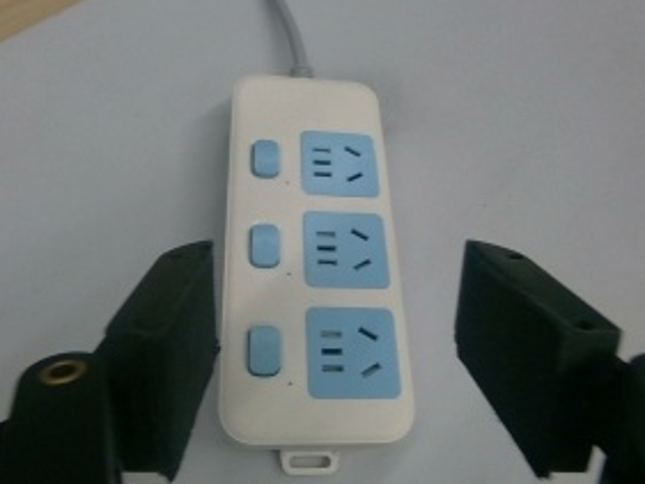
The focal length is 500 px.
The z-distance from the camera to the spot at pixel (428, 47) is 311 mm.
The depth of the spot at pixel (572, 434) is 76 mm.
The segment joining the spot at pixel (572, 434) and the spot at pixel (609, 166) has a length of 259 mm.
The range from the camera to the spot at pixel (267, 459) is 194 mm.
